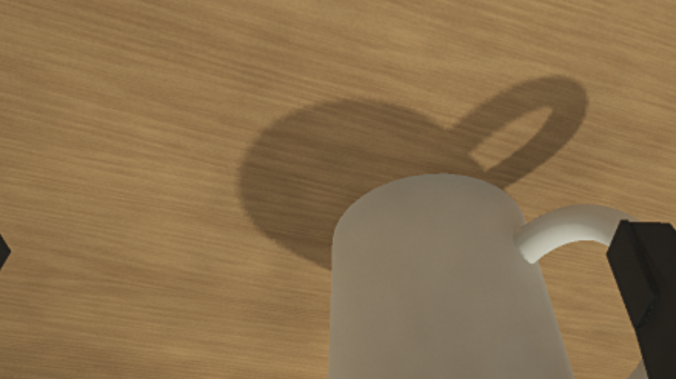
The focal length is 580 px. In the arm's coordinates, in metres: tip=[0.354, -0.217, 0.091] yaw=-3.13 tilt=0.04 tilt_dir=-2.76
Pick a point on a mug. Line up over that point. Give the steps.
Mug: pixel (462, 348)
Spot straight below the gripper: (324, 39)
Offset right in the picture ≈ 0.032 m
Offset up in the picture ≈ -0.048 m
Picture right, in the arm's axes = (cos(yaw), sin(yaw)) = (cos(-3.13), sin(-3.13)) = (-1.000, -0.012)
Picture up, in the arm's axes = (-sin(yaw), cos(yaw)) = (0.012, -1.000)
Move = offset right · picture right + offset up · picture up = 0.032 · (-1.000, -0.012) + (-0.048) · (0.012, -1.000) = (-0.033, 0.048) m
New position = tip + move = (0.354, -0.217) + (-0.033, 0.048) = (0.321, -0.169) m
Length of the move = √((-0.033)² + 0.048²) = 0.058 m
Lined up already (within 0.02 m)? 0.058 ≥ 0.02, so no
